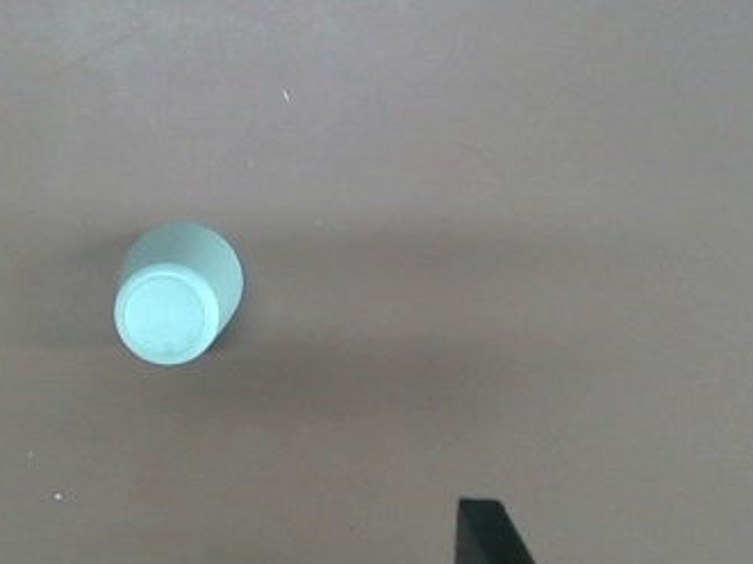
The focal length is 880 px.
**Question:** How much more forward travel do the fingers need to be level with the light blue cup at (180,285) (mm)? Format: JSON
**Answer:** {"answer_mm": 304}

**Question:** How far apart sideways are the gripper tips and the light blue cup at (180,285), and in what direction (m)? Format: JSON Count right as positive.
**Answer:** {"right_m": -0.031}

